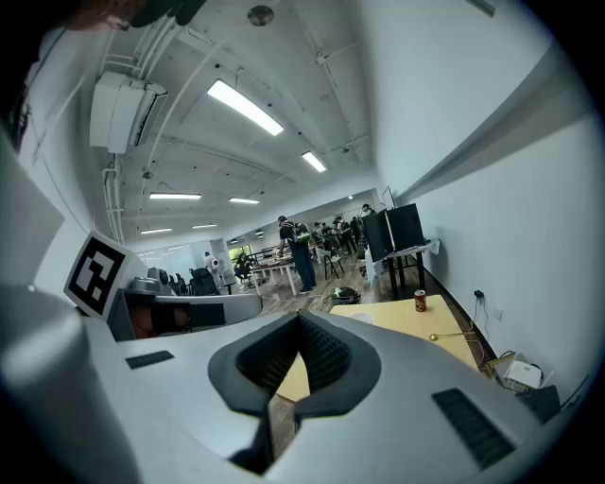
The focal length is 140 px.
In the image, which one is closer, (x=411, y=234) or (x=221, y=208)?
(x=411, y=234)

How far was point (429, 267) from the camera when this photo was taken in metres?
1.85

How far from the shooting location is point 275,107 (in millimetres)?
1813

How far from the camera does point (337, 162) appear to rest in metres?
4.19

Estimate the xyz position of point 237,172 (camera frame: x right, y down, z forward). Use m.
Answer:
(-1.900, -2.014, 3.880)

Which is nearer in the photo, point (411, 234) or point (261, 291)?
point (411, 234)

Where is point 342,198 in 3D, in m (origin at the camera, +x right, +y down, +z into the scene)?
(1.477, -1.407, 4.790)

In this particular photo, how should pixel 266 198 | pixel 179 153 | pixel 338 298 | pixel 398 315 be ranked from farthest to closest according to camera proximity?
1. pixel 266 198
2. pixel 179 153
3. pixel 338 298
4. pixel 398 315

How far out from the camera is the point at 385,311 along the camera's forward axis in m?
0.61

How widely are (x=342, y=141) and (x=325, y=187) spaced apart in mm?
1895

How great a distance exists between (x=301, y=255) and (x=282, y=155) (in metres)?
2.71

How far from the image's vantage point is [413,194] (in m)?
1.93

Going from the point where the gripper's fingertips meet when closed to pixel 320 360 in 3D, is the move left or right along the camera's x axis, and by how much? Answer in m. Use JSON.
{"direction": "right", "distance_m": 0.020}

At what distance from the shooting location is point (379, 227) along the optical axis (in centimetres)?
140.4

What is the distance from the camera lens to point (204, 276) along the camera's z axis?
2.19 metres

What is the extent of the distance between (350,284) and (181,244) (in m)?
6.52

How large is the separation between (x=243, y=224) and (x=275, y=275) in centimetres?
284.7

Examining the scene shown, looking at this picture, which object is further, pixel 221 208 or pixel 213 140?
pixel 221 208

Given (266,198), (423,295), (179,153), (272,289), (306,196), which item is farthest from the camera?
(266,198)

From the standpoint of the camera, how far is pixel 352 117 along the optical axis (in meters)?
2.13

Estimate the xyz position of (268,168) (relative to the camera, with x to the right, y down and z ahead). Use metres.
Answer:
(-0.968, -2.152, 4.047)

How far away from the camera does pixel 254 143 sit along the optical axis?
2.76 metres

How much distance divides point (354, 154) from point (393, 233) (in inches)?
139.41

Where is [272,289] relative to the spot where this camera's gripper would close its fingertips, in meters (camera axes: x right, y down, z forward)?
(-0.753, 1.333, 3.616)

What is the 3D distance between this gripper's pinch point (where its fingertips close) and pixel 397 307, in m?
0.76

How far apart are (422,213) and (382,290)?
4.544 ft

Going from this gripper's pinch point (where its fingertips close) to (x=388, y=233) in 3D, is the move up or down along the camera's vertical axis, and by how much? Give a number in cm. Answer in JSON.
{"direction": "up", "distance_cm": 11.0}
